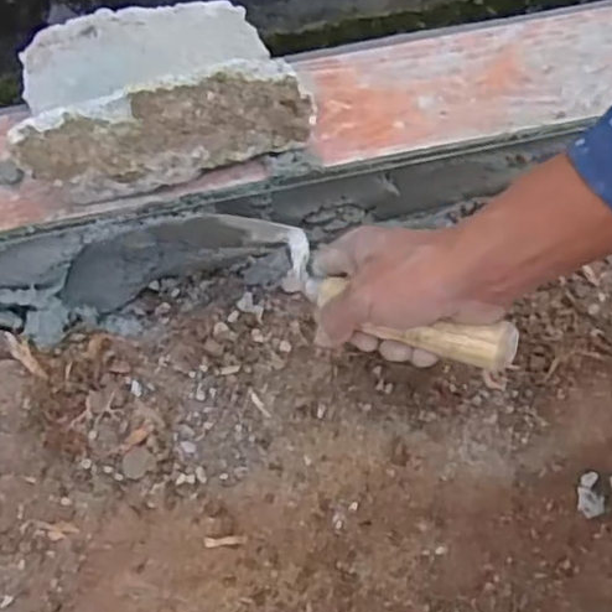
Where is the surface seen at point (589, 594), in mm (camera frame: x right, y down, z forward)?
(178, 181, 471)

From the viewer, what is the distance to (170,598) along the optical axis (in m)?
0.484

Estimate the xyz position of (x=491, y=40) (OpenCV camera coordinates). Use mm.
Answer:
(142, -203, 584)

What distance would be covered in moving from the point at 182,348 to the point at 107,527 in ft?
0.417

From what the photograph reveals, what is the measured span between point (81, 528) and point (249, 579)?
116 mm

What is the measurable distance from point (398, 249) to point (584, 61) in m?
0.270

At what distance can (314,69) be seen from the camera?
57.8cm

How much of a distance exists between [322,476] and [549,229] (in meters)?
0.231

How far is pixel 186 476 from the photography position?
1.694 ft

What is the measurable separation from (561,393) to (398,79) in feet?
0.845

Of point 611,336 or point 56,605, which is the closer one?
point 56,605

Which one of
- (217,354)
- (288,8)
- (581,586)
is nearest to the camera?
(581,586)

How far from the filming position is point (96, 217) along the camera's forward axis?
0.532 m

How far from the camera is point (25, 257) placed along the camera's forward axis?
1.823ft

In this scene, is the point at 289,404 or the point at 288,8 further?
the point at 288,8

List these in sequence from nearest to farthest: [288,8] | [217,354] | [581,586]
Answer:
[581,586]
[217,354]
[288,8]

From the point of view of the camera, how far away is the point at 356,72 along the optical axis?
22.66 inches

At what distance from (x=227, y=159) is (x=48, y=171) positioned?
114mm

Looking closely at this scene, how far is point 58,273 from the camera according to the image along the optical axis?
570 millimetres

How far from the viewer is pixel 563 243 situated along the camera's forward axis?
38.2 centimetres

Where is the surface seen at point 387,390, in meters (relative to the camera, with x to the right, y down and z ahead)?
(0.057, 0.059, 0.532)

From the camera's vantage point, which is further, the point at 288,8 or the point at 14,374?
the point at 288,8

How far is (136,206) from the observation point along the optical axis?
0.532 metres
